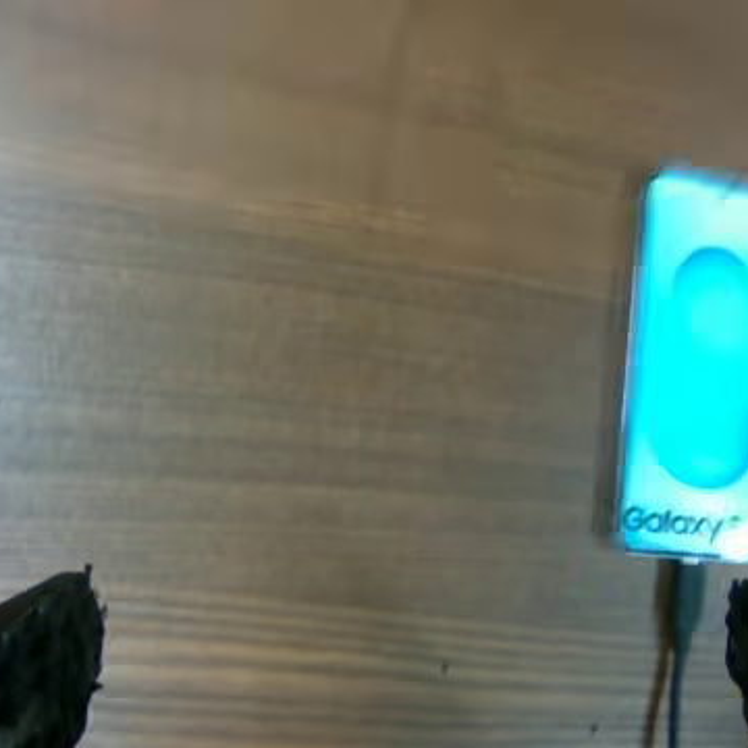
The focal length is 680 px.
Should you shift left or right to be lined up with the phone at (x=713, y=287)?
right
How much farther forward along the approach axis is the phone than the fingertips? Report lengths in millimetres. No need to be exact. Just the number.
180
